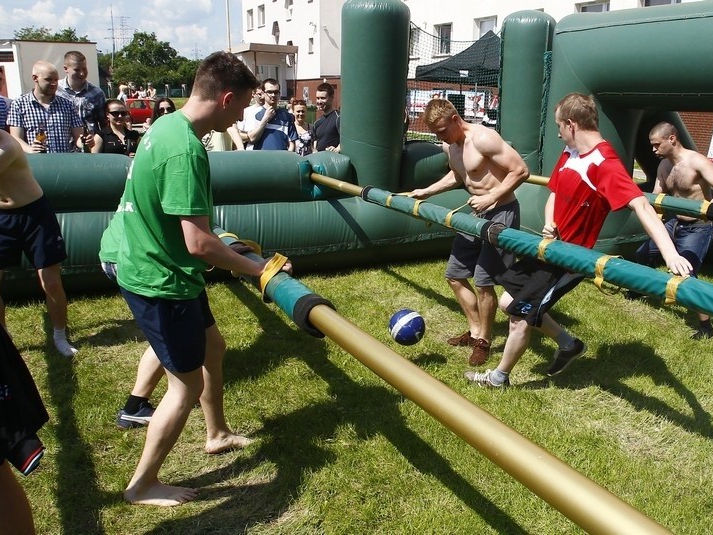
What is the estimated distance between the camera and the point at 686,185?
18.0 ft

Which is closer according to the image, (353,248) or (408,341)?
(408,341)

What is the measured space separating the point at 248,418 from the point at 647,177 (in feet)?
20.0

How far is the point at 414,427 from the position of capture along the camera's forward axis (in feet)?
11.8

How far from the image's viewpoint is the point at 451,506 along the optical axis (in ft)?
9.77

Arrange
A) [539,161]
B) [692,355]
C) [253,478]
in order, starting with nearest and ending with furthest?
[253,478]
[692,355]
[539,161]

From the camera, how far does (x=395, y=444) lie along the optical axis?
11.3 feet

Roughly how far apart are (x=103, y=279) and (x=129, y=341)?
1177 mm

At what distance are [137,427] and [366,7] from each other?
14.8 ft

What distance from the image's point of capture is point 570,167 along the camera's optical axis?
3676 millimetres

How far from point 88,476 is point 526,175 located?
3313mm

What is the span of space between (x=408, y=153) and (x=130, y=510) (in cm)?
499

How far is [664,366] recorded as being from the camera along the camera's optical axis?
4.60 m

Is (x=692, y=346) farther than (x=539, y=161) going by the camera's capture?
No

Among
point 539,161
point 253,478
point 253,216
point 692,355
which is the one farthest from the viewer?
point 539,161

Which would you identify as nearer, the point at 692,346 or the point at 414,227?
the point at 692,346

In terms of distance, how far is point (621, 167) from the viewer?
3335 mm

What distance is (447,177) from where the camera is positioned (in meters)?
4.98

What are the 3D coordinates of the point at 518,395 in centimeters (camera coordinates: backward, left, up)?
(-404, -106, -84)

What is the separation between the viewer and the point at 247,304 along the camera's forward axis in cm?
549

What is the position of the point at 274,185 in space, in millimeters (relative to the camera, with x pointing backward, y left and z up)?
(-6118, 822, 821)

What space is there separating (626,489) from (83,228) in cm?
462

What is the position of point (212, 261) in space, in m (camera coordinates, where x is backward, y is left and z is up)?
(-2.44, 0.58, 0.02)
